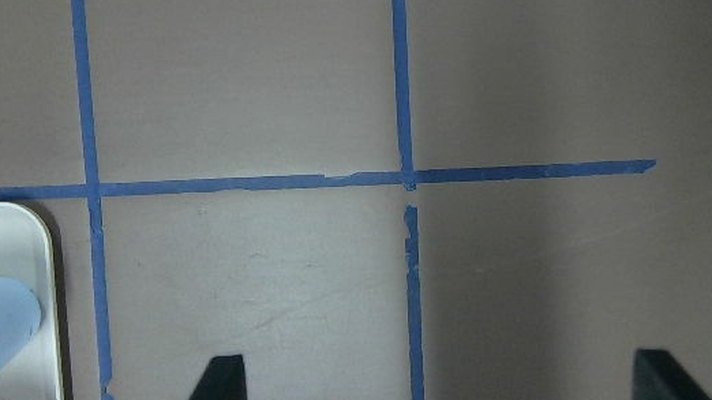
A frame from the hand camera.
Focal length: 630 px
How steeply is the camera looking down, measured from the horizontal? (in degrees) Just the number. 80
